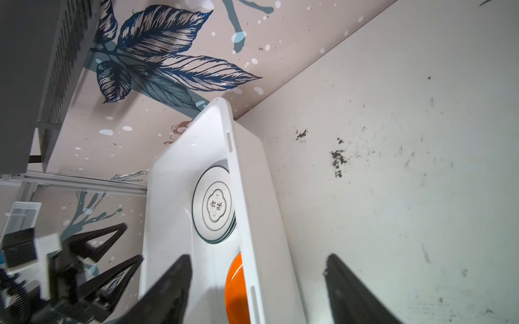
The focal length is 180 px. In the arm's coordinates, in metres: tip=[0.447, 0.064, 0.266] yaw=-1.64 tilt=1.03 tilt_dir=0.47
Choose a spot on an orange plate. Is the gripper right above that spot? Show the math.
Orange plate: at (234, 289)
Going straight down, the gripper lands at: (366, 242)
Error right in the picture ≈ -0.250 m
Error up in the picture ≈ -0.086 m
Picture right, in the arm's axes = (cos(yaw), sin(yaw)) = (cos(-1.64), sin(-1.64)) = (-0.069, -0.998)
Picture up, in the arm's axes = (-sin(yaw), cos(yaw)) = (0.998, -0.069)
Move = error right × picture right + error up × picture up = -0.250 × (-0.069, -0.998) + (-0.086) × (0.998, -0.069) = (-0.069, 0.255) m
Target = tip + move = (0.447, 0.064) + (-0.069, 0.255) = (0.378, 0.319) m
Distance to move = √((-0.069)² + 0.255²) = 0.264 m
Lined up (within 0.02 m)? 0.264 ≥ 0.02, so no
